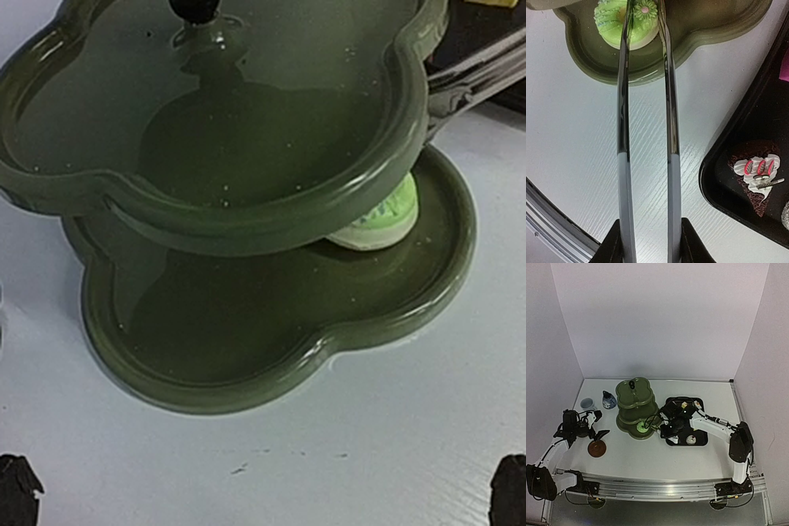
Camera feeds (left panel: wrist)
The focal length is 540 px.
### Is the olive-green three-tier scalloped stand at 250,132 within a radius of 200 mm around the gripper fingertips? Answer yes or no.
Yes.

